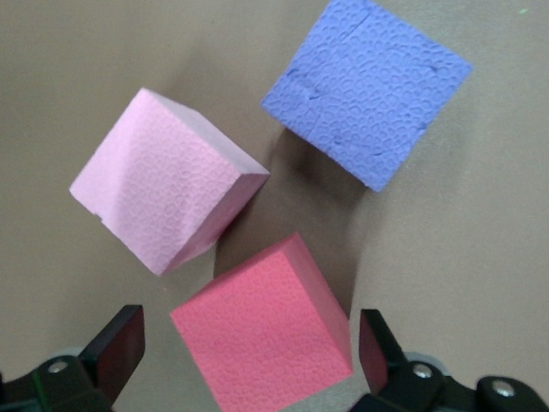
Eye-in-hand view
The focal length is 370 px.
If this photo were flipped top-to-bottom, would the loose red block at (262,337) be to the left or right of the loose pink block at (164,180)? Right.
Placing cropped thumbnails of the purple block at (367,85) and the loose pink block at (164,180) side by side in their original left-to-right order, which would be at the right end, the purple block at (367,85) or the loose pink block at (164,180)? The purple block.
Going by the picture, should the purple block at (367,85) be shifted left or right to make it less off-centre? Left.
